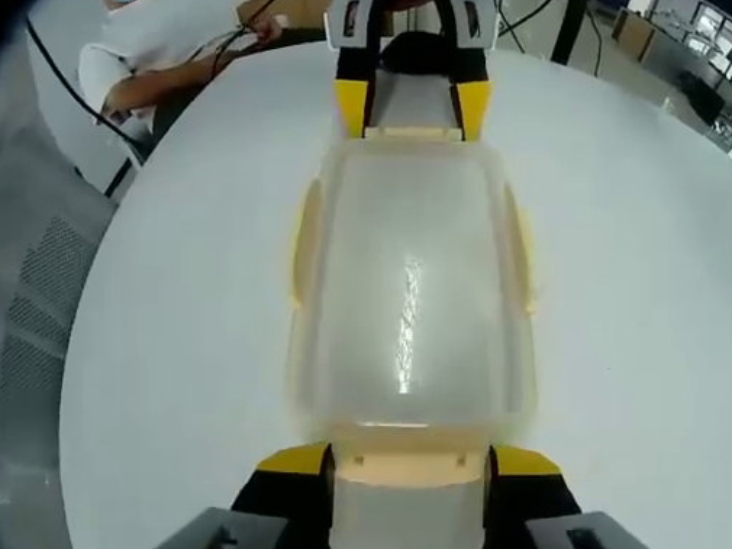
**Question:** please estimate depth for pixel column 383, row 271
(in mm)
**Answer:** ~152 millimeters.

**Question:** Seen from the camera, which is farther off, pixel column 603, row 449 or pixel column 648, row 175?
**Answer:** Pixel column 648, row 175.

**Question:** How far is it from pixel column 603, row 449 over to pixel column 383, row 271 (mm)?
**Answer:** ~150 millimeters.

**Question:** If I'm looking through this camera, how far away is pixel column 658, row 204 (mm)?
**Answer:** ~159 millimeters.

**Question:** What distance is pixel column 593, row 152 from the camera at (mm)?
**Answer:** ~186 millimeters.

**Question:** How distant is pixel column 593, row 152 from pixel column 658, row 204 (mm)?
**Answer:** ~73 millimeters.

